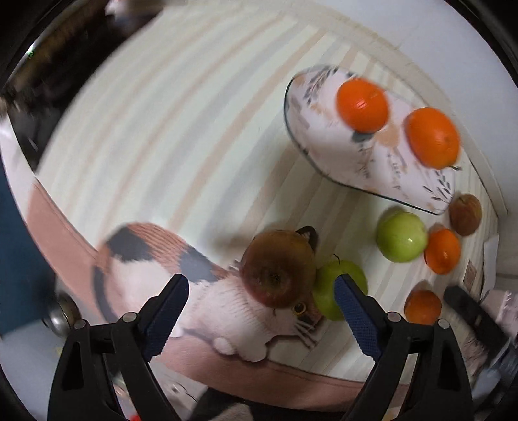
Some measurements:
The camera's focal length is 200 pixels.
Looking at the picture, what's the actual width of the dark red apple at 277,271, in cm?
5.9

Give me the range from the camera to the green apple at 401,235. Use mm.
154

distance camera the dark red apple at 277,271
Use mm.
135

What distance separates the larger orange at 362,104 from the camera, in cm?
15.2

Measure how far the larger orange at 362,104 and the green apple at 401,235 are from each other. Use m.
0.133

